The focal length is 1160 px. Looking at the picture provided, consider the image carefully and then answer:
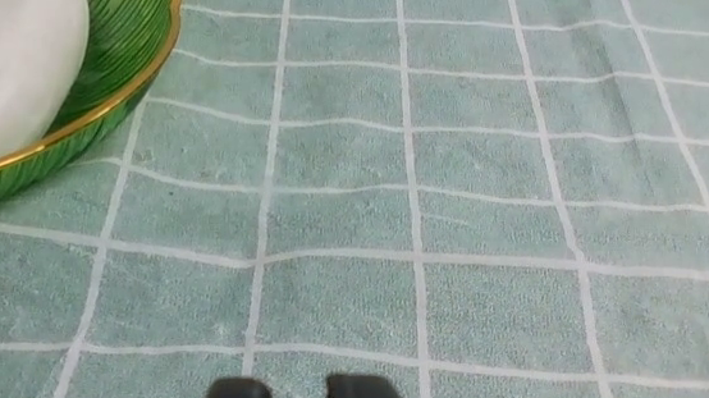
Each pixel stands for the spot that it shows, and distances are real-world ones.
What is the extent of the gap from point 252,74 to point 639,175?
146 mm

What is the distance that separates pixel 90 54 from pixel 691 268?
8.77 inches

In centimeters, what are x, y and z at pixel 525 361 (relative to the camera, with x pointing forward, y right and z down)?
(32.4, 4.6, 4.4)

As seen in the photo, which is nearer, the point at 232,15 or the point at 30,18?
the point at 30,18

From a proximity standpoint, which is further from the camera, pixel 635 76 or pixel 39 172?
pixel 635 76

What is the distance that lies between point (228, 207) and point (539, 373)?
113 millimetres

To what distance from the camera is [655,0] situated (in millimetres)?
507

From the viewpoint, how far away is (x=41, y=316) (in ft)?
1.069

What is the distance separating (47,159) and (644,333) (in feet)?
0.598

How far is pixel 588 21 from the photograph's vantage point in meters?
0.489

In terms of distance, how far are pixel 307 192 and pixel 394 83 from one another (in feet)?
0.259

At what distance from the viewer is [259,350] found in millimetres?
321

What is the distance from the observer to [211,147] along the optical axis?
400 millimetres

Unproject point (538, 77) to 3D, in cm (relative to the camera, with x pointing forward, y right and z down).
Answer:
(45.0, 7.0, -4.7)

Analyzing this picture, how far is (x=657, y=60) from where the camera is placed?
46.5 cm

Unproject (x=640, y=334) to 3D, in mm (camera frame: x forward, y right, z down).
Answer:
(336, 80, 38)

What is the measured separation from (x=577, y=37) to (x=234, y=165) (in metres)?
0.166

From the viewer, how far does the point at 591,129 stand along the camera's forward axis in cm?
42.2

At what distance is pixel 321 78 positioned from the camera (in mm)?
442

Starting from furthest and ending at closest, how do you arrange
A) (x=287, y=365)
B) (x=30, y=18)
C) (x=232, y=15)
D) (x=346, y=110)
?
(x=232, y=15) > (x=346, y=110) > (x=30, y=18) > (x=287, y=365)

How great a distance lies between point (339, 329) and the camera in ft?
1.077

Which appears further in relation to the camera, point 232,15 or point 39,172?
point 232,15

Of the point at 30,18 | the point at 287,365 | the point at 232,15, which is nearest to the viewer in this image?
the point at 287,365
